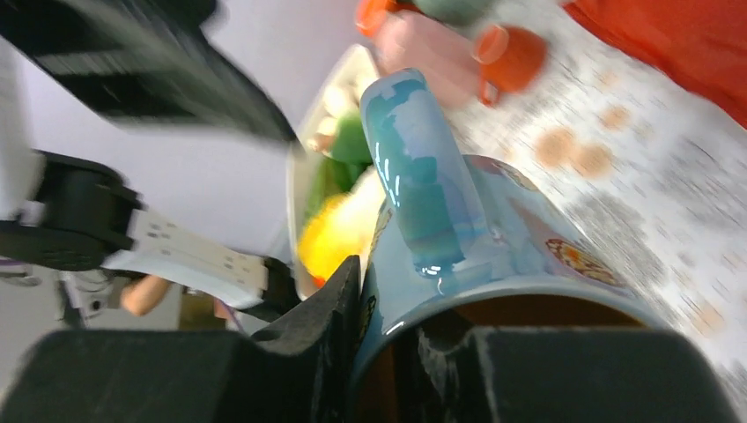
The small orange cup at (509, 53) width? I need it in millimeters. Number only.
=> 62
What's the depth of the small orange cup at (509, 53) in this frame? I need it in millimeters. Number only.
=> 365
